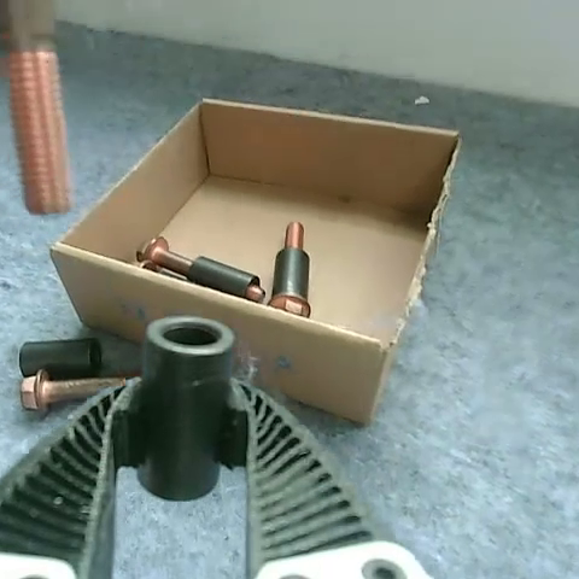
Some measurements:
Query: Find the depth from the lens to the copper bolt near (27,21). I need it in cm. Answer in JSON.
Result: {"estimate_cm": 9.6}
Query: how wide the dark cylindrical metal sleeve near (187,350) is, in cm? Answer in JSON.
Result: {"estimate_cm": 1.8}
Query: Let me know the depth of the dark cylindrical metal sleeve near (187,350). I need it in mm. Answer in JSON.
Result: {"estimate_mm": 106}
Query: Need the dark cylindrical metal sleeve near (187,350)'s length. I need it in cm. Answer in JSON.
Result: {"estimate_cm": 3.9}
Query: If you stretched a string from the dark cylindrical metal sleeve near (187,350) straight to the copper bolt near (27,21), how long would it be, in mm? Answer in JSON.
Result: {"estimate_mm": 66}
